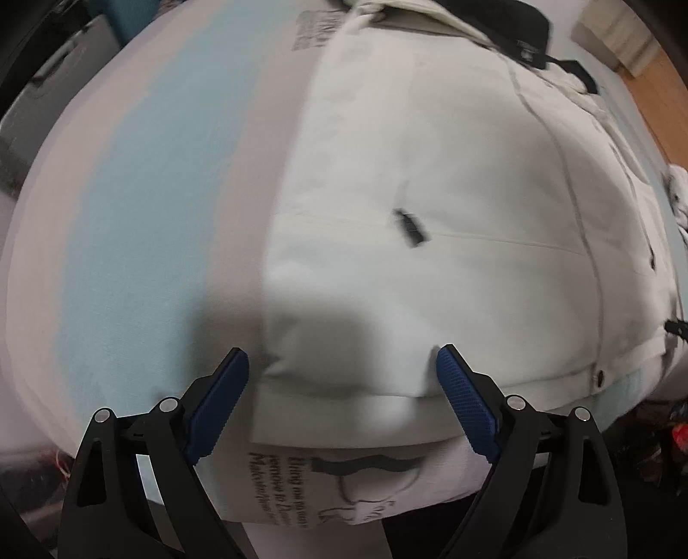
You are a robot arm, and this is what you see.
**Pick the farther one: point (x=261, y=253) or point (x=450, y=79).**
point (x=450, y=79)

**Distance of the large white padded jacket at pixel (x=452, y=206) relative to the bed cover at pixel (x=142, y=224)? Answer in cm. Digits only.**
21.7

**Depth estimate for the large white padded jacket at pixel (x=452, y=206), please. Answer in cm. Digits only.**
14.8

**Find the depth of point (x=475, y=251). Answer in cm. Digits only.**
14.1

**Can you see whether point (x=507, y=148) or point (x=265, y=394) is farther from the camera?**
point (x=507, y=148)

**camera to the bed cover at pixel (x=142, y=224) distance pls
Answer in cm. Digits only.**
15.2

